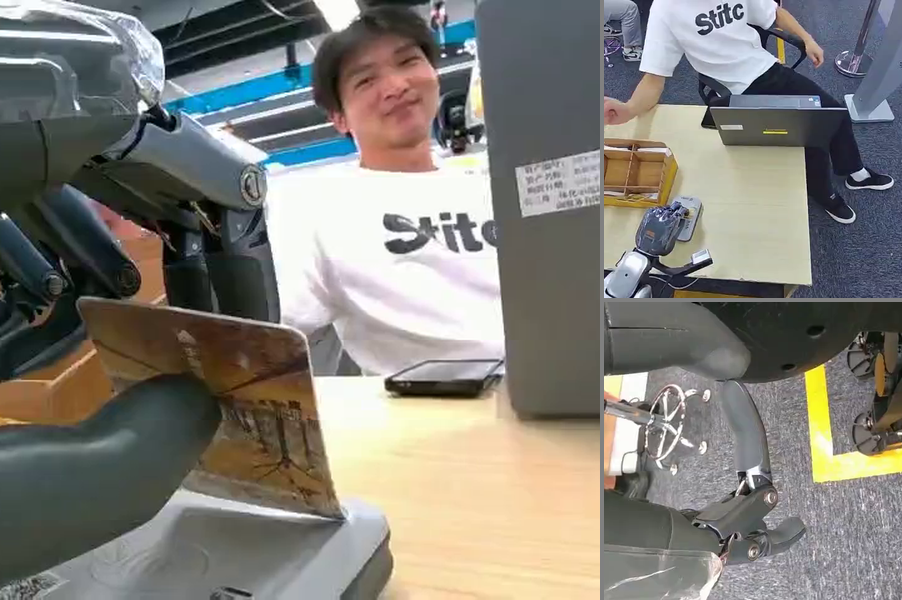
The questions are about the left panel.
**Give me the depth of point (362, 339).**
84.1 cm

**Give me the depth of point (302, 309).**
83.7 cm

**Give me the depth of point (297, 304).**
83.8 cm

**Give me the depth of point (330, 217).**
85.2 cm

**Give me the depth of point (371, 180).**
89.1 cm

